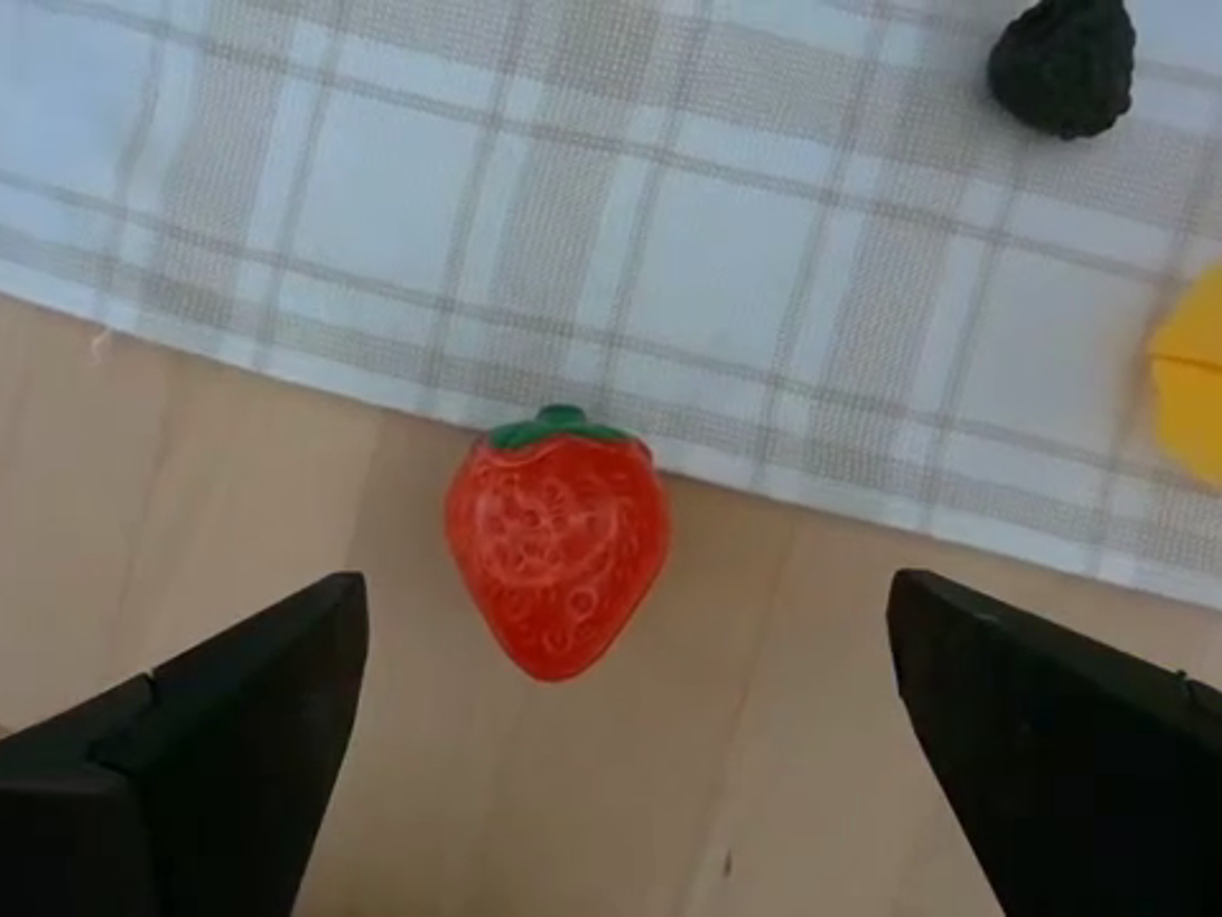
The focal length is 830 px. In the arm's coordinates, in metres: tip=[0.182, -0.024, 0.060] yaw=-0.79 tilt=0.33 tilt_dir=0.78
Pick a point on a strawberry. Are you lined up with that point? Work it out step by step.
Strawberry: pixel (556, 500)
Where the gripper would land: (592, 577)
Gap right in the image: about -0.006 m
Gap up in the image: about 0.013 m
Image right, in the arm's axes = (cos(yaw), sin(yaw)) = (cos(-0.79), sin(-0.79)) = (0.704, -0.710)
Image up, in the arm's axes = (-sin(yaw), cos(yaw)) = (0.710, 0.704)
Move = gap right * image right + gap up * image up = -0.006 * (0.704, -0.710) + 0.013 * (0.710, 0.704) = (0.005, 0.013) m
Target = tip + move = (0.182, -0.024) + (0.005, 0.013) = (0.187, -0.011) m
Distance to move = sqrt(0.005^2 + 0.013^2) = 0.014 m
Lined up (within 0.02 m)? 0.014 < 0.02, so yes
